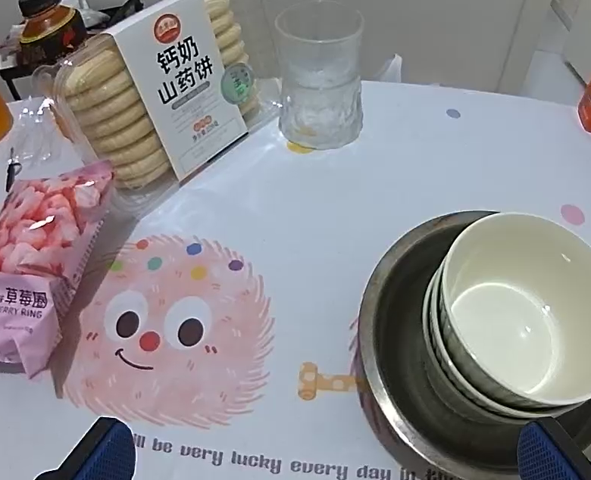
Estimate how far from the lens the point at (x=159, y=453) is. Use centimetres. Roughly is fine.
28 centimetres.

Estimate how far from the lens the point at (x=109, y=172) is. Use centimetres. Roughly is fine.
33 centimetres.

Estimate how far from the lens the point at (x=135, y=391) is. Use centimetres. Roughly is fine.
30 centimetres.

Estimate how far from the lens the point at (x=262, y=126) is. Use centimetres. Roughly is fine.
45 centimetres.

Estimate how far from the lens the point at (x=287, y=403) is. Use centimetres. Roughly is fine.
29 centimetres.

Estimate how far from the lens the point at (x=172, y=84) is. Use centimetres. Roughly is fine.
36 centimetres.

